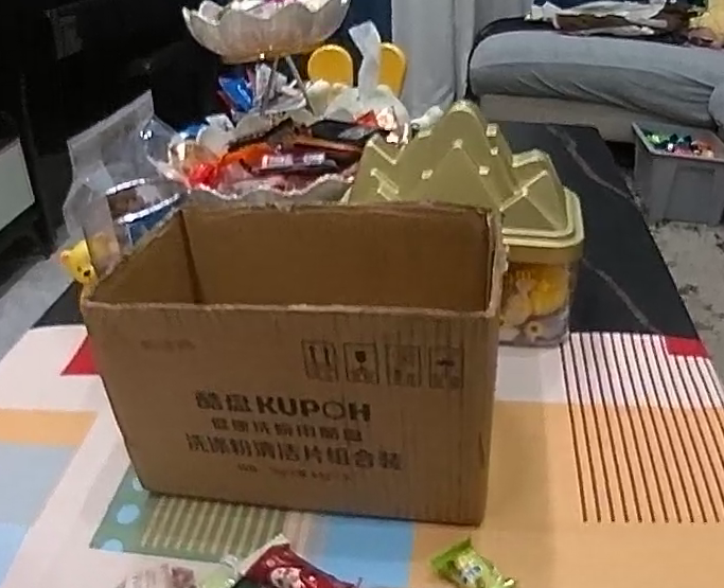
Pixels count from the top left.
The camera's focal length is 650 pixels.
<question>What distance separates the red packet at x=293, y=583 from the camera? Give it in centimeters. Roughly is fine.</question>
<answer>34 centimeters</answer>
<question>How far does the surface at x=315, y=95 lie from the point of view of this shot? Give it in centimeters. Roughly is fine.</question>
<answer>105 centimeters</answer>
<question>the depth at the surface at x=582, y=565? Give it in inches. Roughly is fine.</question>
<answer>14 inches</answer>
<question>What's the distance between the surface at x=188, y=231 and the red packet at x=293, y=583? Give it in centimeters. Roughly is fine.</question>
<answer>27 centimeters</answer>
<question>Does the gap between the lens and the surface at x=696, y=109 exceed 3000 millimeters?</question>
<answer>no</answer>
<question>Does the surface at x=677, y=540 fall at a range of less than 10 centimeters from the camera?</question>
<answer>no</answer>
